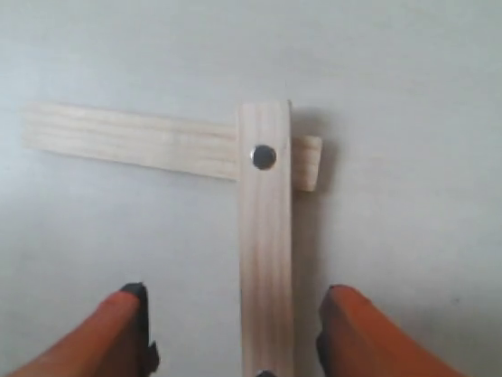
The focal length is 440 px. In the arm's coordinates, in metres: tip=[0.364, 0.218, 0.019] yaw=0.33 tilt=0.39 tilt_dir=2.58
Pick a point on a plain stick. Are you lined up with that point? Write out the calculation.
Plain stick: at (134, 141)
Spot straight below the gripper: (255, 295)
Offset right in the picture ≈ -0.048 m
Offset up in the picture ≈ 0.049 m
Picture right, in the arm's axes = (cos(yaw), sin(yaw)) = (cos(0.33), sin(0.33)) = (0.946, 0.324)
Picture up, in the arm's axes = (-sin(yaw), cos(yaw)) = (-0.324, 0.946)
Move = offset right × picture right + offset up × picture up = -0.048 × (0.946, 0.324) + 0.049 × (-0.324, 0.946) = (-0.061, 0.031) m
Goal = tip + move = (0.364, 0.218) + (-0.061, 0.031) = (0.303, 0.249) m
Distance to move = √((-0.061)² + 0.031²) = 0.068 m
Lined up (within 0.02 m)? 0.068 ≥ 0.02, so no
